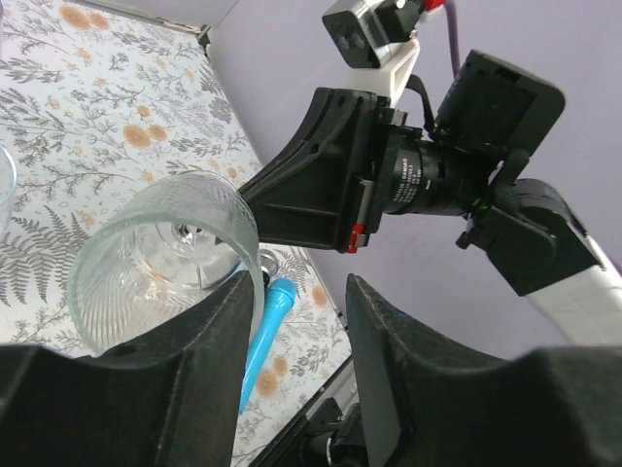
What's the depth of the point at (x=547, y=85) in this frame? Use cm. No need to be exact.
23 cm
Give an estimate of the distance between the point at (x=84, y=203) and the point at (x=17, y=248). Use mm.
92 mm
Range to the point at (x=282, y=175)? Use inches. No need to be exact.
9 in
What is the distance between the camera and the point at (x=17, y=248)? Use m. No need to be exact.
0.38 m
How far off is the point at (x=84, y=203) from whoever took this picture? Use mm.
454 mm
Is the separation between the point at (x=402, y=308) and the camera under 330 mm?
no
